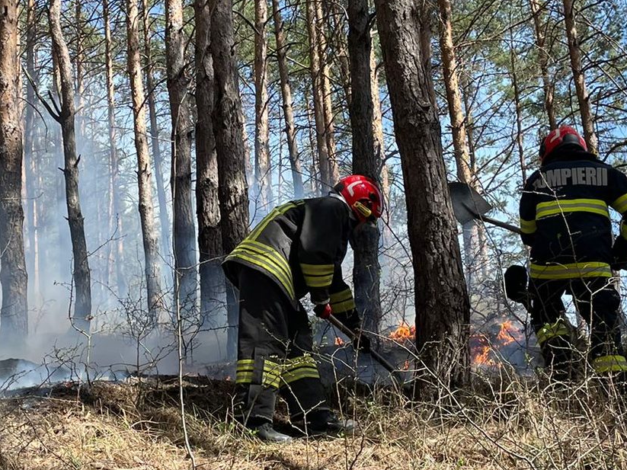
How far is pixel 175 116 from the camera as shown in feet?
32.8

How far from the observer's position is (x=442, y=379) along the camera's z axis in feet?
15.2

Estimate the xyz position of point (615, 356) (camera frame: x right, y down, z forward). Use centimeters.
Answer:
(174, 71, 479)

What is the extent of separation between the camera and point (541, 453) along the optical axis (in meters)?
3.09

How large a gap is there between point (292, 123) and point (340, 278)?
11831mm

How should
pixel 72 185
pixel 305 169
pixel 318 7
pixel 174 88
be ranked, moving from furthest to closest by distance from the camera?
pixel 305 169 → pixel 318 7 → pixel 72 185 → pixel 174 88

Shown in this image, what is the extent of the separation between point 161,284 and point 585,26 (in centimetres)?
786

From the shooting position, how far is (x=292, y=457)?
4.13m

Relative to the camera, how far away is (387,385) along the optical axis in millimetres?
5167

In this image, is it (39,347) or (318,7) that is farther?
(318,7)

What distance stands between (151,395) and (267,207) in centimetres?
1608

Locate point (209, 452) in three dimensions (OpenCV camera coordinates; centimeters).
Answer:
(-57, 119, 422)

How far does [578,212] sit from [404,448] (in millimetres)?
2079

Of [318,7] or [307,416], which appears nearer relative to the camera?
[307,416]

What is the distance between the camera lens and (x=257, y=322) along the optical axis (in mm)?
4696

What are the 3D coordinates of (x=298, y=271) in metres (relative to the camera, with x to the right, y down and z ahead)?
(-0.11, 0.23, 5.03)

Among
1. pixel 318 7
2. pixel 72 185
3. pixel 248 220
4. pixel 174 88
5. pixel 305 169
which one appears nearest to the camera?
pixel 248 220

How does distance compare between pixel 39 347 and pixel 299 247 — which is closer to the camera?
pixel 299 247

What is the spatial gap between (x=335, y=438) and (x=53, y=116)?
25.4 feet

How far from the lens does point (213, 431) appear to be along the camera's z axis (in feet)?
14.8

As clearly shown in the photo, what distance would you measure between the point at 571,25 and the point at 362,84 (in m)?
4.93

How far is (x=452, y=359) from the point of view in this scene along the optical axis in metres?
4.64

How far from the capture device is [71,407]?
4.75 metres
